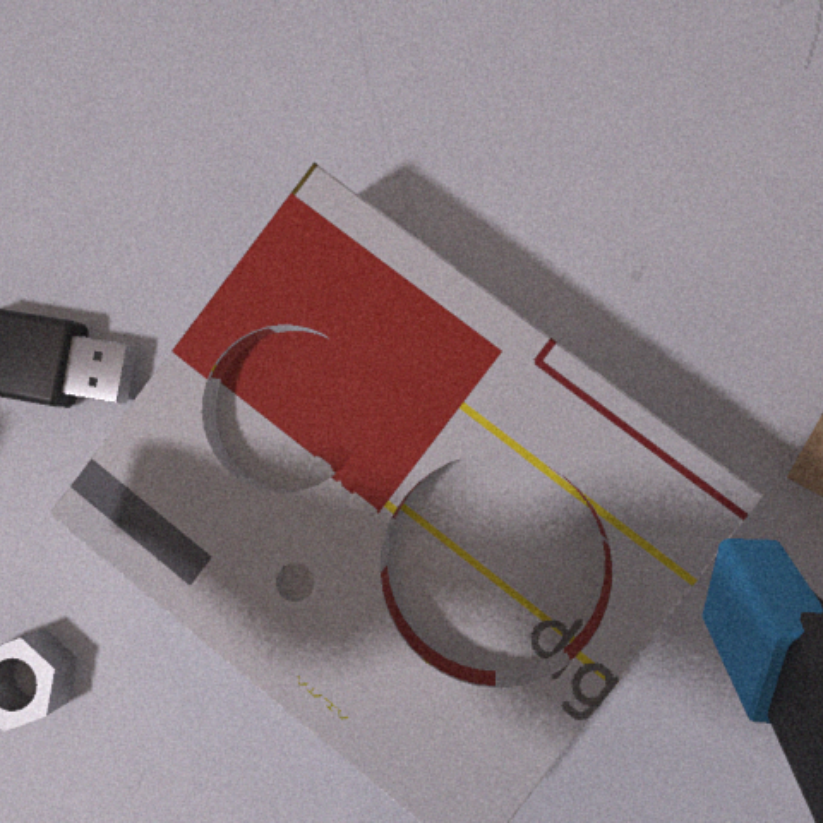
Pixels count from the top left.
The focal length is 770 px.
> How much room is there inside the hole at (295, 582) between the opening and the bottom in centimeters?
0.3 centimeters
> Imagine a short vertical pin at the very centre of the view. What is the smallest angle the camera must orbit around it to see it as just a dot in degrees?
7°
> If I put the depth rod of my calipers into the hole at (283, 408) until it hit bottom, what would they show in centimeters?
0.7 centimeters
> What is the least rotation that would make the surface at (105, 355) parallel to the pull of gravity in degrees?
90°
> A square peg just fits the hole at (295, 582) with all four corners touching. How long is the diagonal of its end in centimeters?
0.7 centimeters
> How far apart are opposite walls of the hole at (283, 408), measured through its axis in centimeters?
2.9 centimeters
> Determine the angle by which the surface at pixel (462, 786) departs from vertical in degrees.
90°
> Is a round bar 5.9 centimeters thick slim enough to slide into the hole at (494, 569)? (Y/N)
N
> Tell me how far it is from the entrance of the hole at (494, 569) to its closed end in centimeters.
1.0 centimeters
